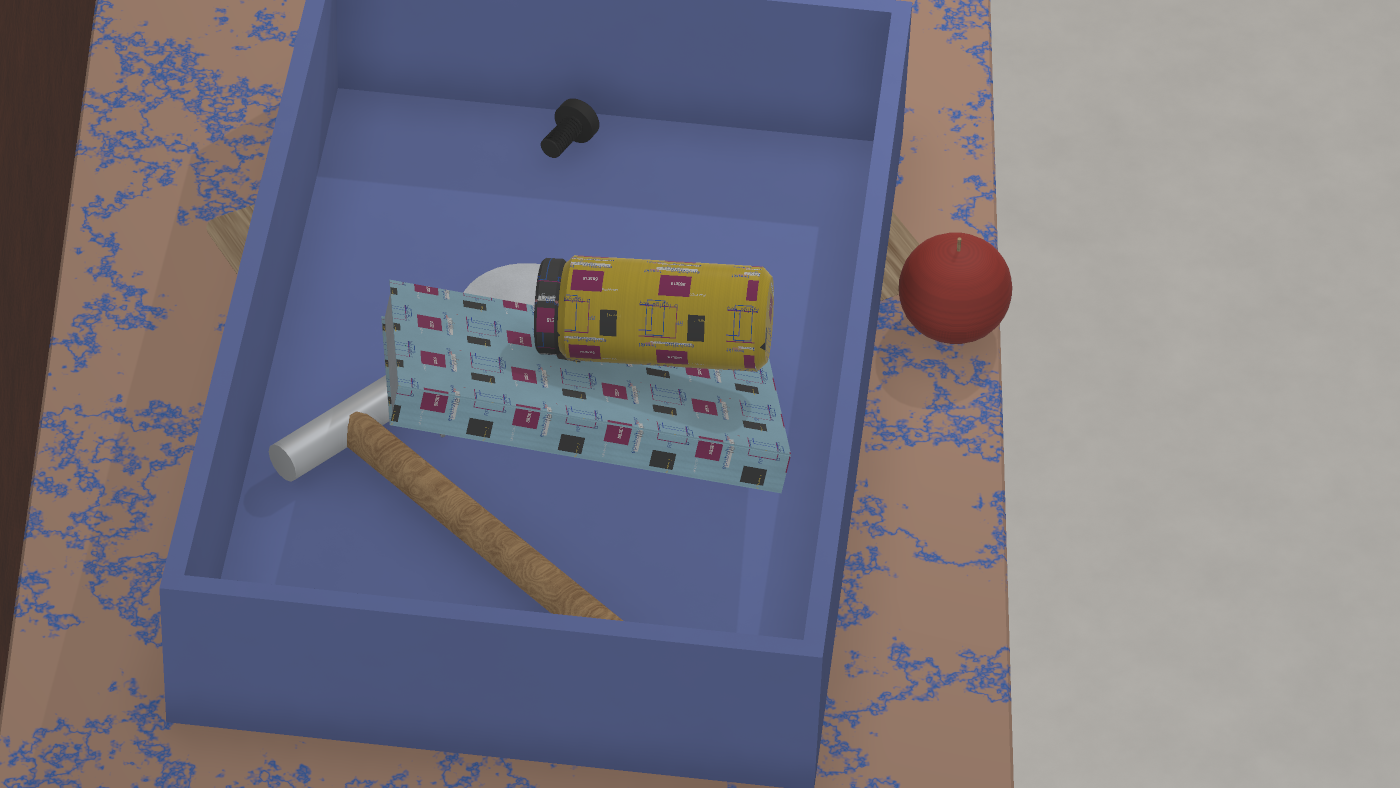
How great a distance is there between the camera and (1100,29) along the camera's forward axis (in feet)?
17.126

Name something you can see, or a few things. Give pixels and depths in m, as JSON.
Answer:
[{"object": "book", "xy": [571, 403], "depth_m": 3.668}, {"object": "hammer", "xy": [431, 495], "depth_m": 3.721}]

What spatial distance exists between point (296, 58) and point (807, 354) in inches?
15.29

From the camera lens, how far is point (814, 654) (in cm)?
351.0

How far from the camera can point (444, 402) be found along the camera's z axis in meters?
3.639

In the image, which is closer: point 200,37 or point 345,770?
point 345,770

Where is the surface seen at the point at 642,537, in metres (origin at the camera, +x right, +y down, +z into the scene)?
(-0.036, 0.091, 3.737)

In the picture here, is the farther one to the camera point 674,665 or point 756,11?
point 756,11

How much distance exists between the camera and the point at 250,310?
3.711 m

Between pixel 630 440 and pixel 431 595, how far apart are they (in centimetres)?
16.3

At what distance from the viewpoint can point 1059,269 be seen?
499.9 cm

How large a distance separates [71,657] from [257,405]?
232 mm

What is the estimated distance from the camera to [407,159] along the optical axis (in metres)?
3.981

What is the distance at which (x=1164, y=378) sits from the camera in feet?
16.107

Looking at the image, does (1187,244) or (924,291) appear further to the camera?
(1187,244)

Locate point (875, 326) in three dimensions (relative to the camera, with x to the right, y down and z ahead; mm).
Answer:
(115, -44, 3856)

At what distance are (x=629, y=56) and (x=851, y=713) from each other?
22.14 inches

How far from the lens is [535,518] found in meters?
3.746
